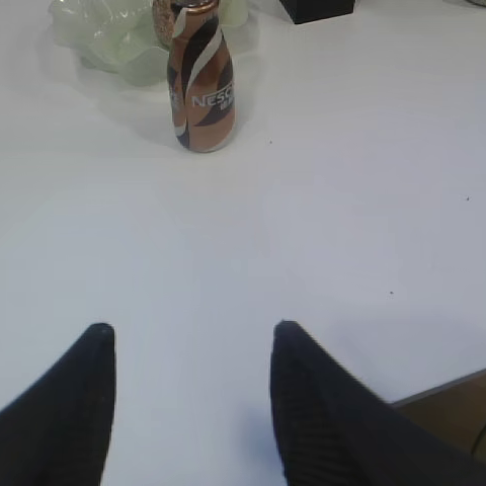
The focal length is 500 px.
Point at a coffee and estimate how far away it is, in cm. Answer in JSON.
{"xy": [203, 85], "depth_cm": 41.1}
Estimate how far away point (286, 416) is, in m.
0.11
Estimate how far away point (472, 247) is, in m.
0.39
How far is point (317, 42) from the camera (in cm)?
56.3
